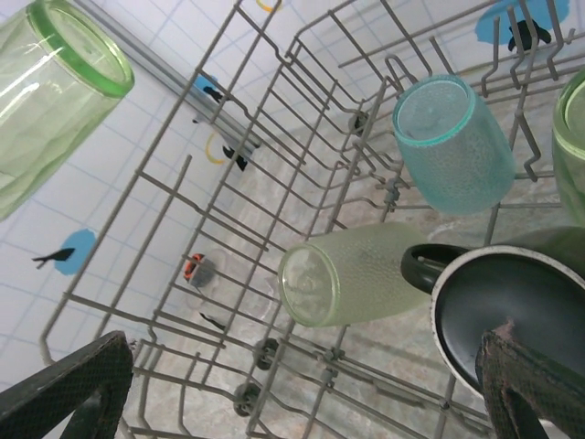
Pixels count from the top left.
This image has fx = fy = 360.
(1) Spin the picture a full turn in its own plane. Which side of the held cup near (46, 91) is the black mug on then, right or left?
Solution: right
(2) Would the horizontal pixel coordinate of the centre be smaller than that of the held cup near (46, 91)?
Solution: no
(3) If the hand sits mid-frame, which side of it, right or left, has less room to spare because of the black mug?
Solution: right
